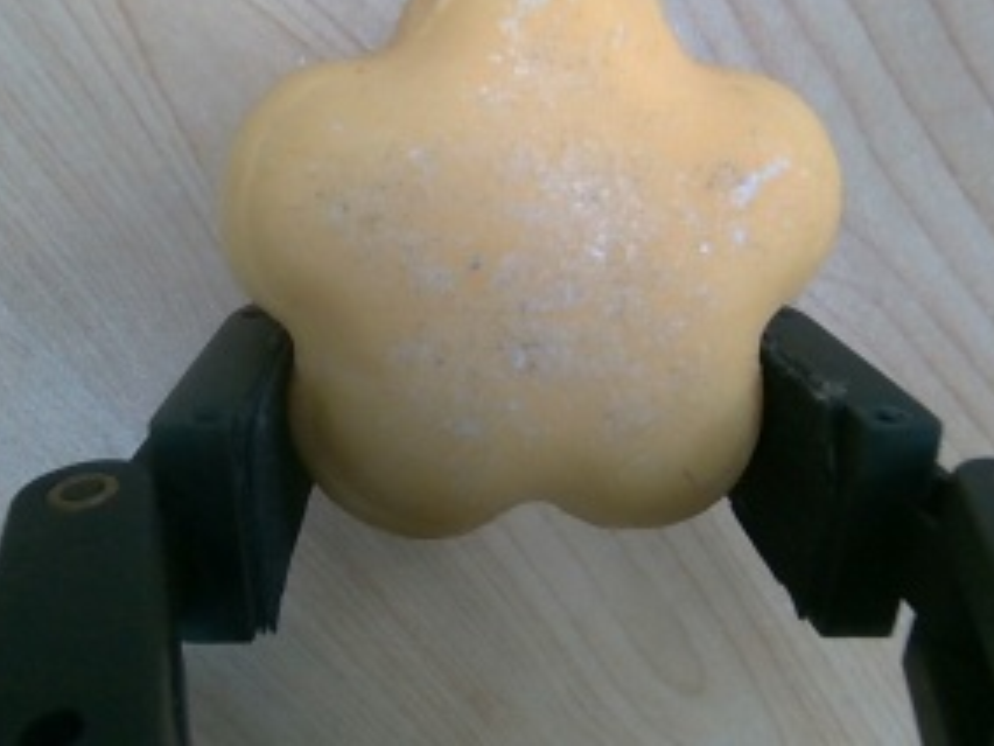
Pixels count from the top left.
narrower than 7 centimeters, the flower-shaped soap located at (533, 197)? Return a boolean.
true
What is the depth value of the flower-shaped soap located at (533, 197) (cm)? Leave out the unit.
6.8
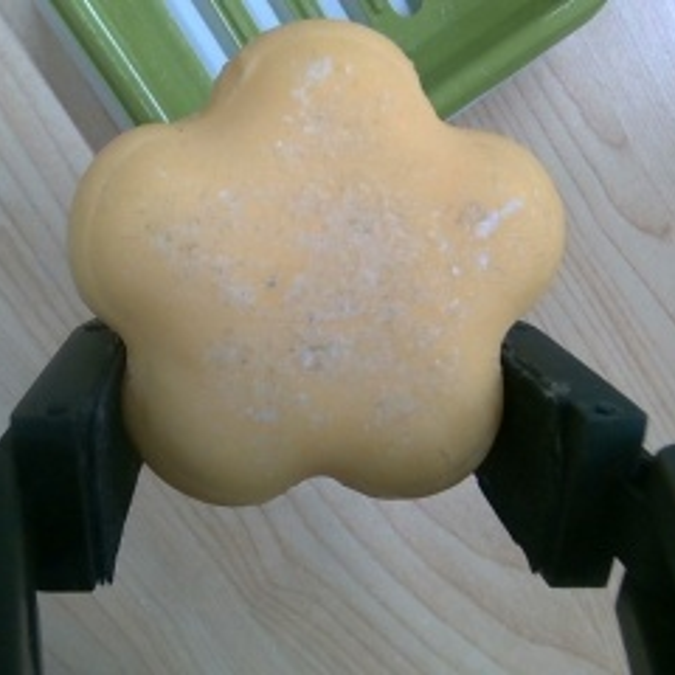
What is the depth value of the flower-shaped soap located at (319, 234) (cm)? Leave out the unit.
7.0
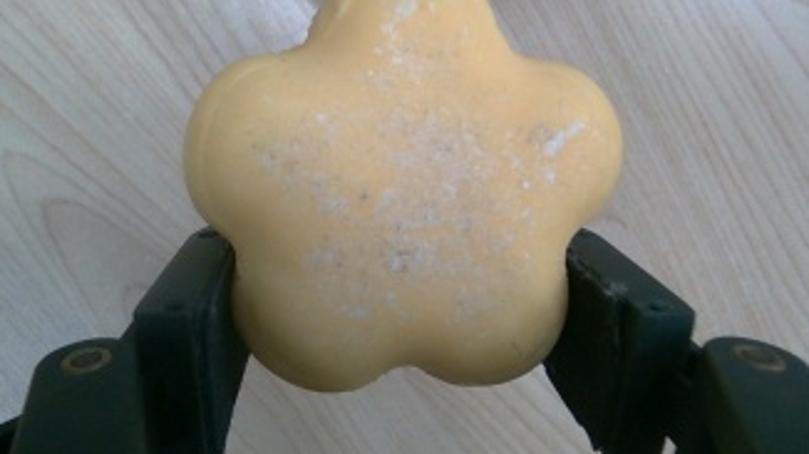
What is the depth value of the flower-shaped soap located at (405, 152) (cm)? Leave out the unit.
6.9
